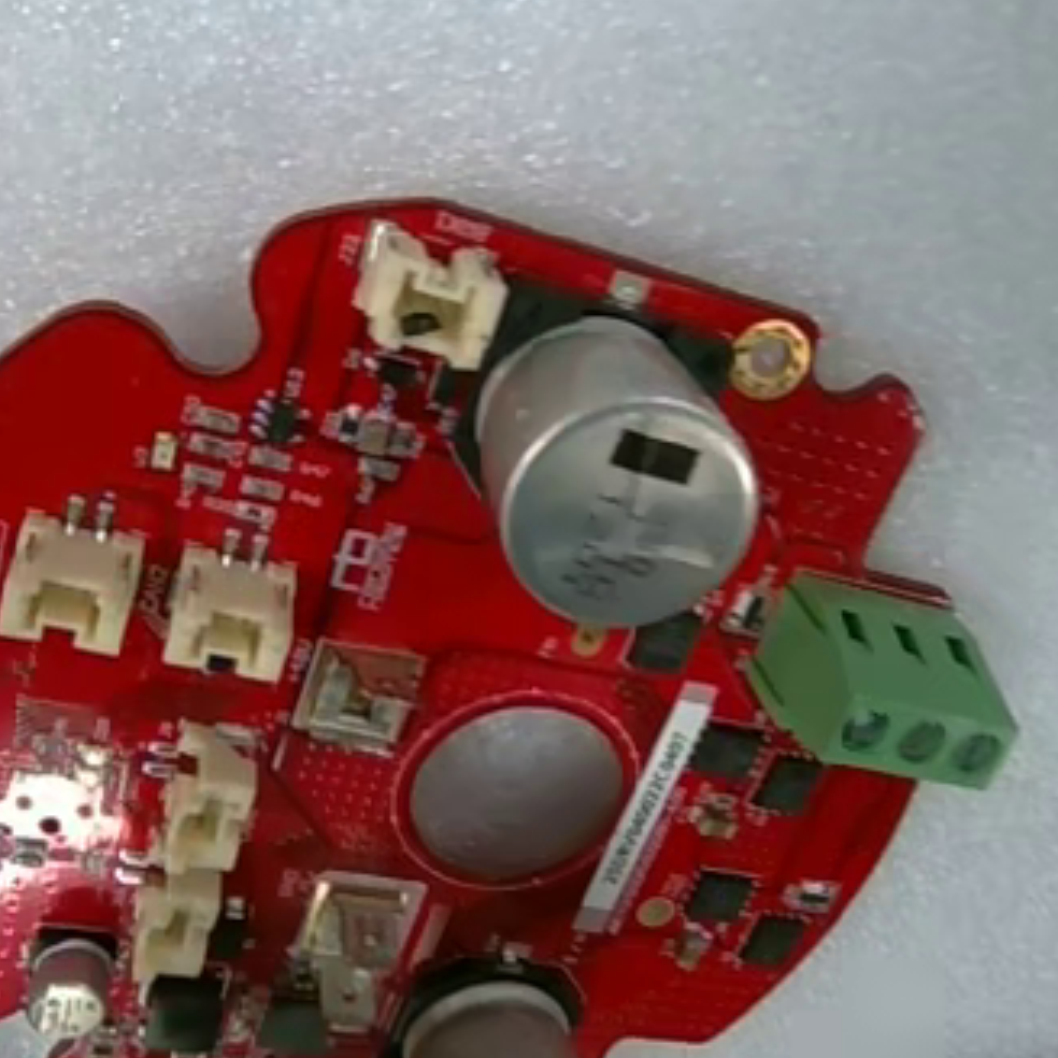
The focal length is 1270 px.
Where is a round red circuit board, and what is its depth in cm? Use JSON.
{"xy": [98, 446], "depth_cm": 8.6}
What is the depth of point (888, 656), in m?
0.097
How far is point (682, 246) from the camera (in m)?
0.096
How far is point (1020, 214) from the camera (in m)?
0.096
